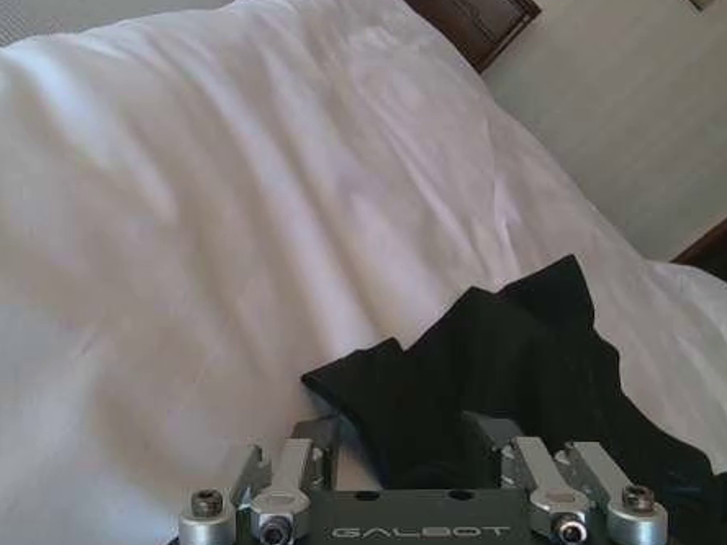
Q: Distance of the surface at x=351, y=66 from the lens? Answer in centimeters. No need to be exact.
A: It's roughly 66 cm from the lens.
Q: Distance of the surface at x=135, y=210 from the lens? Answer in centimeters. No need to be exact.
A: It's roughly 21 cm from the lens.
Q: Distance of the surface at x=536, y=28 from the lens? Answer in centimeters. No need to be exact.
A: It's roughly 311 cm from the lens.
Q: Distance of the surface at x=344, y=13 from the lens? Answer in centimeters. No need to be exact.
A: It's roughly 84 cm from the lens.
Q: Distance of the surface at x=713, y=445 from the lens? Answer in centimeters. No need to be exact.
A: It's roughly 59 cm from the lens.
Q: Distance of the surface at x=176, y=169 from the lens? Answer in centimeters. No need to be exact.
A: It's roughly 25 cm from the lens.
